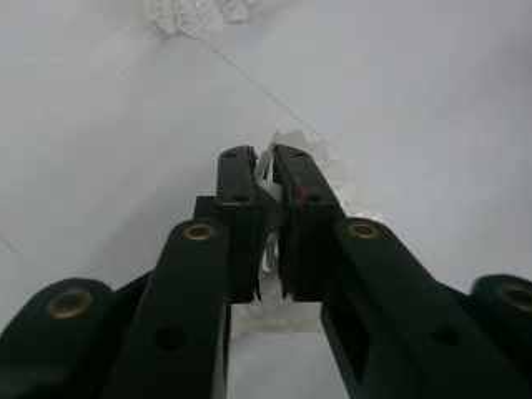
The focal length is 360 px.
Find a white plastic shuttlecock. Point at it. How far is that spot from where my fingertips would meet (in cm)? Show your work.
Where the fingertips would meet: pixel (259, 184), depth ≈ 10.8 cm
White plastic shuttlecock: pixel (195, 17), depth ≈ 16.6 cm
Ahead = object depth - fingertip depth = 16.6 - 10.8 = 5.8 cm
Right of the fingertips ≈ -2.7 cm
Down from the fingertips ≈ -7.9 cm
Straight-line distance = √(ahead² + right² + down²) = √(5.8² + (-2.7)² + (-7.9)²) = 10.2 cm
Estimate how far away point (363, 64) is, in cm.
17.0
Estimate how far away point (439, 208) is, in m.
0.157
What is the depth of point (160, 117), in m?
0.157
